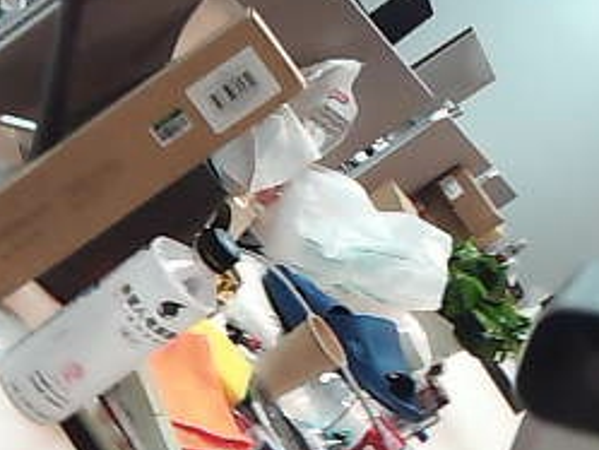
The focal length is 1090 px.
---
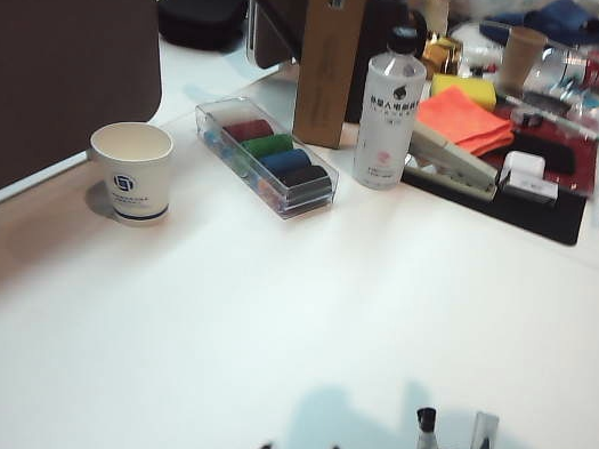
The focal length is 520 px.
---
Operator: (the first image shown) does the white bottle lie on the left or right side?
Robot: left
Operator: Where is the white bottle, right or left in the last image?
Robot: right
